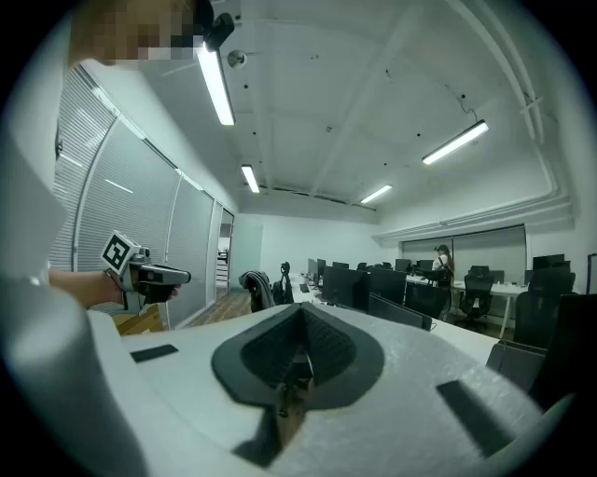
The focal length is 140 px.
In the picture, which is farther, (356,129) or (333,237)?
(333,237)

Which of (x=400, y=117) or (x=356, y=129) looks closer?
(x=400, y=117)

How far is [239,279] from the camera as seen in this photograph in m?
1.101

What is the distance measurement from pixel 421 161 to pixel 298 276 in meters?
4.056

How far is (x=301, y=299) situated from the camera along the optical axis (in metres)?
1.702

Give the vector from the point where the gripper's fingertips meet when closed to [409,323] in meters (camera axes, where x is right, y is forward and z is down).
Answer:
(0.662, 0.518, 0.487)

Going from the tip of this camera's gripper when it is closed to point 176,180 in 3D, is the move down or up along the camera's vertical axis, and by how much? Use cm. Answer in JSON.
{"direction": "up", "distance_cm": 82.5}

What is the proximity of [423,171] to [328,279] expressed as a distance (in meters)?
3.622

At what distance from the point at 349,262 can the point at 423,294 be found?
11.817 ft

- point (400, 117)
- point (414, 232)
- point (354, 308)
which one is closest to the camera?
point (354, 308)

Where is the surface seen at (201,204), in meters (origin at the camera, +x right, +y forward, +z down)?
(-1.865, 2.324, -0.552)

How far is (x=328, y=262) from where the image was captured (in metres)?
4.710

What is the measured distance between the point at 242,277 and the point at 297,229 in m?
3.772

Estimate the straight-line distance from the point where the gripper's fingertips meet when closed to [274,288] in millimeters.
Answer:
2260

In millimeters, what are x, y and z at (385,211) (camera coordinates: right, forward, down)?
(3265, 4848, -860)

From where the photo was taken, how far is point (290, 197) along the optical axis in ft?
16.380

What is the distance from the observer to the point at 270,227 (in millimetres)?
4676

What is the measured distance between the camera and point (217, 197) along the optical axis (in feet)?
9.707

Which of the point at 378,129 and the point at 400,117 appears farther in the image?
the point at 378,129

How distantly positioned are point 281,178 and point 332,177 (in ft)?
5.495

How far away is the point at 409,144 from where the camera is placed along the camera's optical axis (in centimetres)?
209.9

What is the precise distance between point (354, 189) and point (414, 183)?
1.889 metres

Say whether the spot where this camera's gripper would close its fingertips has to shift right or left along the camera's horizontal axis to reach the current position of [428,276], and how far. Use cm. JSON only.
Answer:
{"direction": "right", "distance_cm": 153.3}

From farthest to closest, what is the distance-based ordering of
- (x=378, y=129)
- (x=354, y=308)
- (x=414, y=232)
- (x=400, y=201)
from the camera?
(x=400, y=201) → (x=414, y=232) → (x=378, y=129) → (x=354, y=308)

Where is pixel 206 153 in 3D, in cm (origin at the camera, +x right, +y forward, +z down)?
(-180.1, 219.3, -154.9)

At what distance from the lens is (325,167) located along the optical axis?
3259 millimetres

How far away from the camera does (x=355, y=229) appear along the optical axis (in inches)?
200.58
